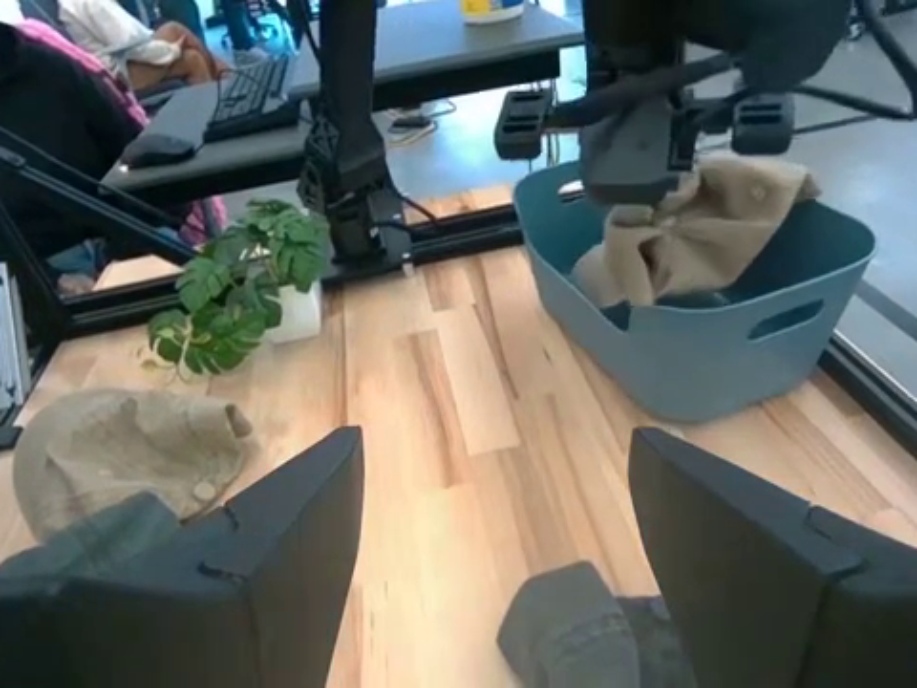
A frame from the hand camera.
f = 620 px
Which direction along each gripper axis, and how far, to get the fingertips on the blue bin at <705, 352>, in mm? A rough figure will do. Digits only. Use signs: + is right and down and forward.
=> (159, 89, 280)
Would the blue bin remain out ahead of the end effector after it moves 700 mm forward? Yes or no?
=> No.
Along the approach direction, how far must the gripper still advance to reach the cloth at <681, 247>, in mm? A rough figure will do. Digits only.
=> 353
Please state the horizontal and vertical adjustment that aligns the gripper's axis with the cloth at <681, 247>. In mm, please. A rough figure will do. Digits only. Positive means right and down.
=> (162, 34)
